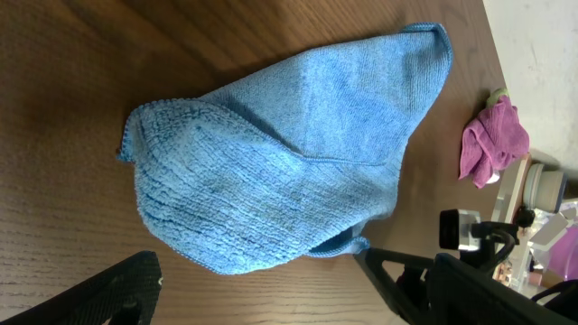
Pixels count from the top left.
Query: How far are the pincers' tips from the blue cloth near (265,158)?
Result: 0.110 metres.
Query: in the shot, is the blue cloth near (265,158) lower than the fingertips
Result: No.
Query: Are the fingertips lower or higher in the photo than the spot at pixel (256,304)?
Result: Higher.
